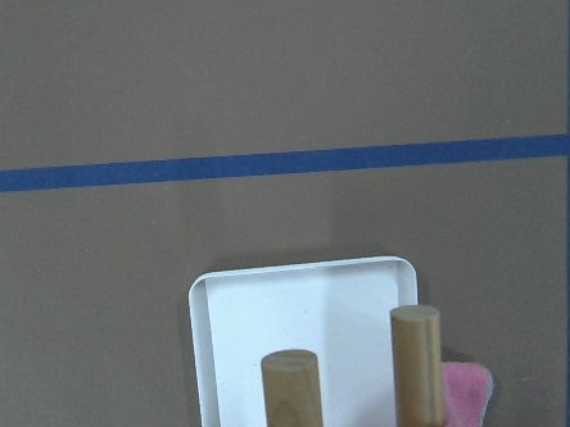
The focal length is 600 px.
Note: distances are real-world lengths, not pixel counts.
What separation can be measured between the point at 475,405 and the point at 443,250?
2.90 inches

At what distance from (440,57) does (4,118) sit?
0.20 m

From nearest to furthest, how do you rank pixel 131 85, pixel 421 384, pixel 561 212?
pixel 421 384 < pixel 131 85 < pixel 561 212

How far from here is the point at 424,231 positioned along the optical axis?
0.936ft

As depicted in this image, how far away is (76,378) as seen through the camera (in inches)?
11.01

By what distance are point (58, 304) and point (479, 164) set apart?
208 millimetres

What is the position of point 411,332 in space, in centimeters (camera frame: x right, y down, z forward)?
(3.8, 3.6, 17.9)

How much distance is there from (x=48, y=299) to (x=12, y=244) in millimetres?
30

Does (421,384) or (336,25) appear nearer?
(421,384)

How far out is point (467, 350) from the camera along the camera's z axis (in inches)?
11.53

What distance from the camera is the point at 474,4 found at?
0.28 m

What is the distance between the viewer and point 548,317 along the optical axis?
0.965 ft

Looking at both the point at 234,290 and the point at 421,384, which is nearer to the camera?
the point at 421,384

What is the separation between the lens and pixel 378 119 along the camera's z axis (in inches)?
10.96

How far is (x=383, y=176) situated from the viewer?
0.923ft

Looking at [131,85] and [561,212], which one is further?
[561,212]

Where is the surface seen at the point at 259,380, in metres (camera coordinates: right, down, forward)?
(-0.012, 0.081, 0.286)

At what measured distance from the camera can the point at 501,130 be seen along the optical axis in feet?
0.93

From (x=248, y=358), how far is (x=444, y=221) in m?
0.11

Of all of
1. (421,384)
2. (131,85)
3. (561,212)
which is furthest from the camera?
(561,212)

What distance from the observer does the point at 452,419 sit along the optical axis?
18.6 centimetres

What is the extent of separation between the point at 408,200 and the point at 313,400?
15.3cm

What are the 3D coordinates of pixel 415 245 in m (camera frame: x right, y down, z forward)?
(0.062, 0.015, 0.286)
